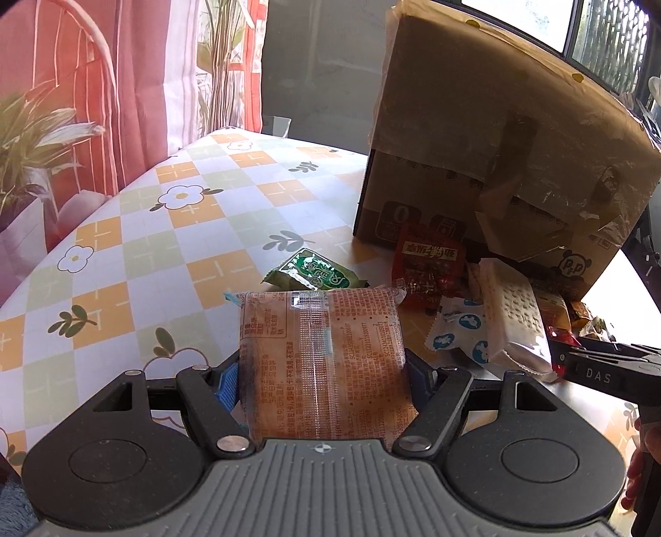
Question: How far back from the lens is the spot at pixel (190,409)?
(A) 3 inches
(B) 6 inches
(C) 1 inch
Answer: A

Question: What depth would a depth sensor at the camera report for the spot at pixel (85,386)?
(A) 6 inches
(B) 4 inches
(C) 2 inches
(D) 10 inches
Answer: A

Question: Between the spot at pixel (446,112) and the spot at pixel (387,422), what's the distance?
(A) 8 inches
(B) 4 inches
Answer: A

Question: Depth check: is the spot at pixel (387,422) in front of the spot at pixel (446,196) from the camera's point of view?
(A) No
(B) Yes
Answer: B

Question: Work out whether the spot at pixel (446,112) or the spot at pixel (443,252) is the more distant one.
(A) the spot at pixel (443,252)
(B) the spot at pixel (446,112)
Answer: A

